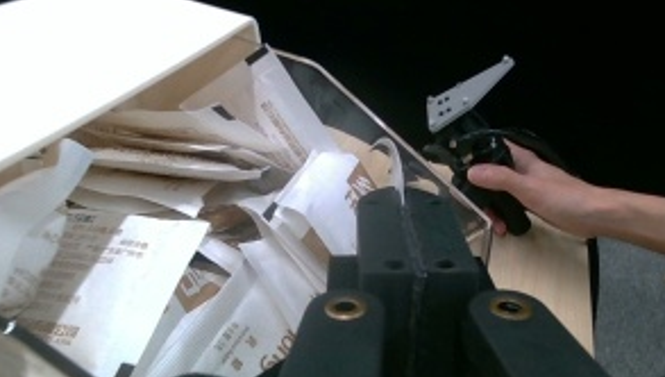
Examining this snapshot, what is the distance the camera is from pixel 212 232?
0.470 feet

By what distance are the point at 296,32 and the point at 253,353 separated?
80.5 cm

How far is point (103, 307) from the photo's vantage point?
11.6 cm

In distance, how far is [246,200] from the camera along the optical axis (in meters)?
0.160

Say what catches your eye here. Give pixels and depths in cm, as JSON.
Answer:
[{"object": "white packet", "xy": [325, 191], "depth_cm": 16.5}]

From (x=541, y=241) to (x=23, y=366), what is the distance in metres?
0.487

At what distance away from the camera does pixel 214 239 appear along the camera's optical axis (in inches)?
5.53

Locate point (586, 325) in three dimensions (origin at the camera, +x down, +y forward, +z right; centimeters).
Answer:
(12.1, 42.1, 22.4)

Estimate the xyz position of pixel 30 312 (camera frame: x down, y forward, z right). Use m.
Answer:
(0.030, 0.120, -0.073)

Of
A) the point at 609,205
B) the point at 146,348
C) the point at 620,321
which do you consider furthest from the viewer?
the point at 620,321

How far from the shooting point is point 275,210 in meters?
0.155

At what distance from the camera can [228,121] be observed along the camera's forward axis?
15.6cm

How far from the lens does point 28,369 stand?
0.359 feet

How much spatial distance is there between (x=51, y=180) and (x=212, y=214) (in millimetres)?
50

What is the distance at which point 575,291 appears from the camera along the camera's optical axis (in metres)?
0.454

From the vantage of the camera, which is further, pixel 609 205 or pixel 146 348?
pixel 609 205

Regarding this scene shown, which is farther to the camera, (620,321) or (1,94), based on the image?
(620,321)

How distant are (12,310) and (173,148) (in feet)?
0.213
